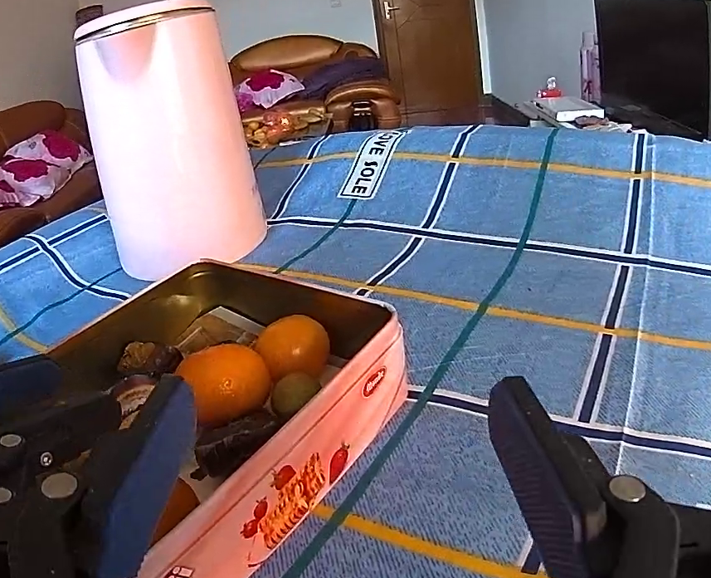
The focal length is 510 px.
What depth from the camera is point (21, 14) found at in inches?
110.54

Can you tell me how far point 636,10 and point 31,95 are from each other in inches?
148.99

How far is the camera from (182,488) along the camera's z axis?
0.177 m

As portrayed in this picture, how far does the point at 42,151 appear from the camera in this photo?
2.400 metres

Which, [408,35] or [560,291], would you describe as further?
[408,35]

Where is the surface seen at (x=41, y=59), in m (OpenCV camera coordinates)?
(-2.427, -1.726, 3.088)

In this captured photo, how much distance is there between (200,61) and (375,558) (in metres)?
0.341

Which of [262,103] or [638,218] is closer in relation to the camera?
[638,218]

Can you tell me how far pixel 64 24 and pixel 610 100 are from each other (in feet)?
13.397

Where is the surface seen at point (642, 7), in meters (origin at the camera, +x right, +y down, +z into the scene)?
(1.026, -0.960, 1.384)

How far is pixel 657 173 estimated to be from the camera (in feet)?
1.097

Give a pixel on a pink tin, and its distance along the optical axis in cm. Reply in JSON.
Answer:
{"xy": [301, 483], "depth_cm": 18.6}

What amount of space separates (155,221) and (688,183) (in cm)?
41.3

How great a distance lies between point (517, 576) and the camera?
0.153 metres

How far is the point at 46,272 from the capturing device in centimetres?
39.9

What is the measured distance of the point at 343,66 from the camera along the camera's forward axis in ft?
11.127

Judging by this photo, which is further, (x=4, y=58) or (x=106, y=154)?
(x=4, y=58)

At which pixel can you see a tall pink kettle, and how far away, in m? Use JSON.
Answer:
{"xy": [168, 134], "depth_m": 0.347}

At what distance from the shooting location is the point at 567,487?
7.6cm
